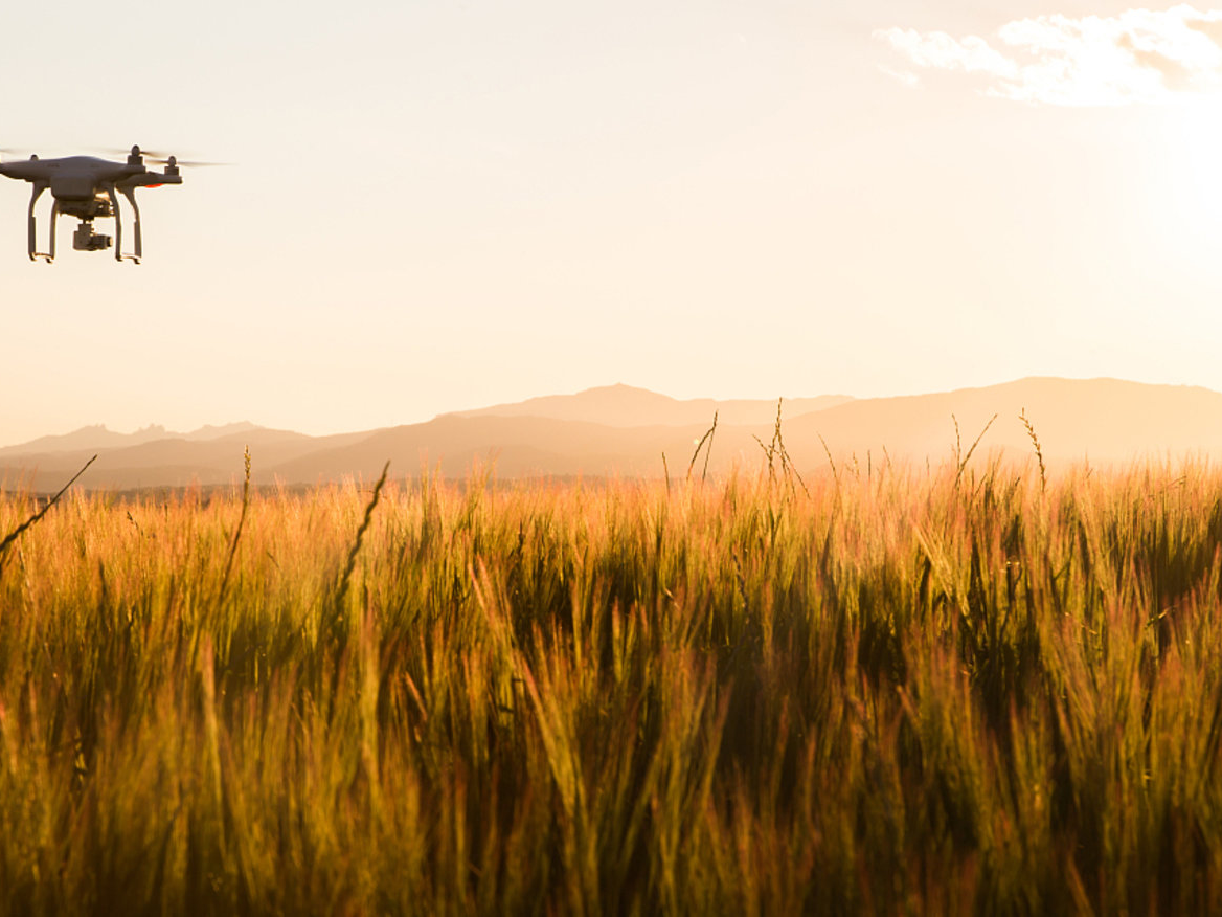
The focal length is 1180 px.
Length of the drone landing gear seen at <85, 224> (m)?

Judging from the image, the drone landing gear seen at <85, 224> is about 0.18 m long.

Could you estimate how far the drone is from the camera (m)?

From the lens, the drone is about 1.92 m away.

